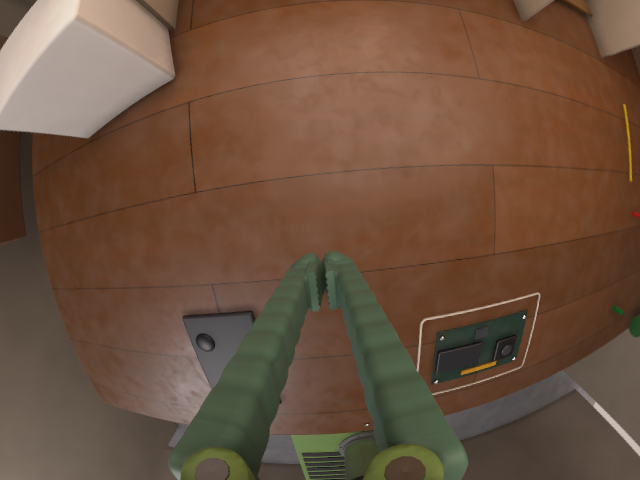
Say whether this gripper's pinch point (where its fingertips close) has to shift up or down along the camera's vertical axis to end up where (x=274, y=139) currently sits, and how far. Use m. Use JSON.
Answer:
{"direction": "up", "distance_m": 0.167}

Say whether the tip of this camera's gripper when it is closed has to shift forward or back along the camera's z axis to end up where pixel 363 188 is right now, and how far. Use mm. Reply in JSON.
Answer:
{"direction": "forward", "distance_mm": 111}

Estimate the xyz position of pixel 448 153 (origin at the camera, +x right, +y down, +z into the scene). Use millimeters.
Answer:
(182, -122, 328)

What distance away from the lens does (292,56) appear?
1.005 feet

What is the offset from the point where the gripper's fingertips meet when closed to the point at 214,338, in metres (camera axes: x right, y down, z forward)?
(-0.174, 0.128, 0.152)

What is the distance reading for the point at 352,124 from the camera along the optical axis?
0.325 meters

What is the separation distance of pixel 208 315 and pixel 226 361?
8.9 cm

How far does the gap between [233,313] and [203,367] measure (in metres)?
0.139

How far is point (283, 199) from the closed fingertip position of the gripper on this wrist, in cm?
15.4

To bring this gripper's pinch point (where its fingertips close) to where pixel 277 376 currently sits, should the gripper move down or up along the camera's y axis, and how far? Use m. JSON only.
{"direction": "down", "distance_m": 0.029}

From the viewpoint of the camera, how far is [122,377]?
1.420 ft

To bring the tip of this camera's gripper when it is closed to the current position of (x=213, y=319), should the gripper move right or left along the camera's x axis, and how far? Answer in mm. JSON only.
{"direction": "left", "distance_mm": 170}

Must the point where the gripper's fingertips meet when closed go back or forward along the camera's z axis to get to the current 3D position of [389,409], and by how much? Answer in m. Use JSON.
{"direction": "back", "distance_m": 0.166}

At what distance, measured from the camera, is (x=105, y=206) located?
0.354 m

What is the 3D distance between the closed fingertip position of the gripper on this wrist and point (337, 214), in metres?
0.137

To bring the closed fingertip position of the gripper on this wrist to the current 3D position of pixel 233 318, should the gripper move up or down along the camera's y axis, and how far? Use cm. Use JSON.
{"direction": "down", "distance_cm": 8.7}

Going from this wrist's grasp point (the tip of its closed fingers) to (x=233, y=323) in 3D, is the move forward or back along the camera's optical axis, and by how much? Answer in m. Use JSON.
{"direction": "forward", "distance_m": 0.144}

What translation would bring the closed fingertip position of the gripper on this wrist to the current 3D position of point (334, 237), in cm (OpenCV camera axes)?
(1.7, -3.6, 12.5)

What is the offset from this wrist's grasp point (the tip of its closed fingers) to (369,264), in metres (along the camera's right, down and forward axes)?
(0.066, 0.002, 0.131)

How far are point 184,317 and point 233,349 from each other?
96mm
